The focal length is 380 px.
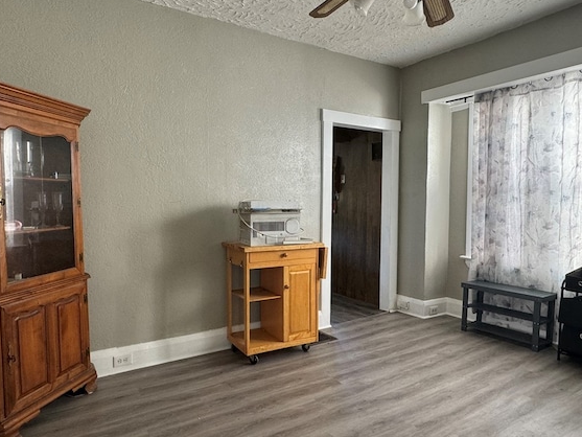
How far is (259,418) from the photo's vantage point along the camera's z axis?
7.57ft

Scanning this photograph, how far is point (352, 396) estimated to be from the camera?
2562 mm

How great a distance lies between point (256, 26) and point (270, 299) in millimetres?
2376

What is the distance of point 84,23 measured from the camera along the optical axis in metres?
2.76

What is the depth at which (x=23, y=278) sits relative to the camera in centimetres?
216

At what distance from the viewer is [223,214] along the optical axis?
337 cm

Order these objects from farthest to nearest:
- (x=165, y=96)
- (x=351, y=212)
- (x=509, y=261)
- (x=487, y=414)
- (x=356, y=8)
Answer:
(x=351, y=212)
(x=509, y=261)
(x=165, y=96)
(x=487, y=414)
(x=356, y=8)

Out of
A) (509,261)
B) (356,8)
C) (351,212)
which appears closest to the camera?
(356,8)

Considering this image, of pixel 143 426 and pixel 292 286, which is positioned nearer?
pixel 143 426

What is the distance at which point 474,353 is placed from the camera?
3.29 metres

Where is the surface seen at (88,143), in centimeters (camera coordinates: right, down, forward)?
(-146, -54, 279)

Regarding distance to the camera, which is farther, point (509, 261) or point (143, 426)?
point (509, 261)

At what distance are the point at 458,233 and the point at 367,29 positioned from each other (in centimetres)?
242

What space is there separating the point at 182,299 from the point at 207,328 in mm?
353

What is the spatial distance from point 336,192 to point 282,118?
2011mm

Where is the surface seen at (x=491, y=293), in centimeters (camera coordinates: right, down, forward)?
(194, 72, 367)

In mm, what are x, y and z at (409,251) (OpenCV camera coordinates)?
(1377, 384, 4442)

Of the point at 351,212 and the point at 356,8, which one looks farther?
the point at 351,212

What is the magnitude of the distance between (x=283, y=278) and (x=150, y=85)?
1.85m

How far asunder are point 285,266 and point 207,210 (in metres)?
0.83

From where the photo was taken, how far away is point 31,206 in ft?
7.42

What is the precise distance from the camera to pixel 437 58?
13.5 feet

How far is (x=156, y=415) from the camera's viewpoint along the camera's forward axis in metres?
2.35
